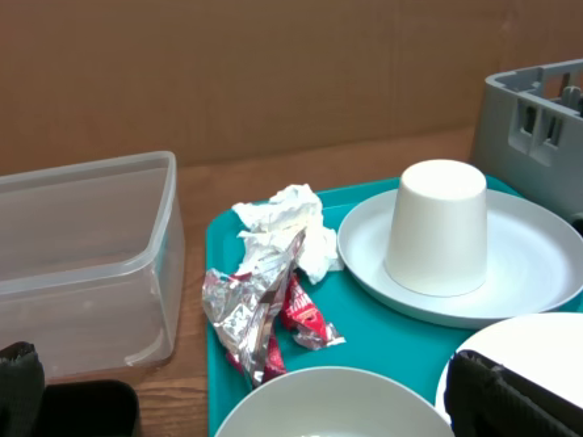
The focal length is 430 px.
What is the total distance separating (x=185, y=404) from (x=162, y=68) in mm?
437

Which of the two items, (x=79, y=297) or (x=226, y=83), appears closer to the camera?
(x=79, y=297)

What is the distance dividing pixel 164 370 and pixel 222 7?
1.426 ft

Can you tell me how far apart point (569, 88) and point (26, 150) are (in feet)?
2.285

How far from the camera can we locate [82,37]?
1.715 ft

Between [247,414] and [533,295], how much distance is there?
0.233 meters

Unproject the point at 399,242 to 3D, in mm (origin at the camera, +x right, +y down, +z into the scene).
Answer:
(81, 18, 335)

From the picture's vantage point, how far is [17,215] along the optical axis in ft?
1.288

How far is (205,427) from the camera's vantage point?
0.260m

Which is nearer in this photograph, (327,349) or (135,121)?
(327,349)

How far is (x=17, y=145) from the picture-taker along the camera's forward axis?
586 mm

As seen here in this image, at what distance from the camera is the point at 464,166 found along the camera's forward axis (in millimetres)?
327

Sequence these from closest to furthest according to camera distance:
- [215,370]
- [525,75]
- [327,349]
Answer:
[215,370]
[327,349]
[525,75]

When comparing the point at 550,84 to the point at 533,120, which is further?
the point at 550,84

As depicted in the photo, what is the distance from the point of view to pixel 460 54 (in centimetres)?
58.1

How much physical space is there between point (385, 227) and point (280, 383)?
0.749 ft

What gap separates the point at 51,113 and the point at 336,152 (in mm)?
406

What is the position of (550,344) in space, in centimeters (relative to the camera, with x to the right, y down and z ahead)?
(15.8, 7.7, 27.9)

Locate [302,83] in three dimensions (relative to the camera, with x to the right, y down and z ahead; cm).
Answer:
(1.4, -18.2, 57.6)

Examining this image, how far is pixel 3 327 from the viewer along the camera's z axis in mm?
257

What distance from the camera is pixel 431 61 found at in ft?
1.905

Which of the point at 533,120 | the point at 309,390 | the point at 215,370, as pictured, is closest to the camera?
the point at 309,390

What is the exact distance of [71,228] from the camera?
16.00 inches
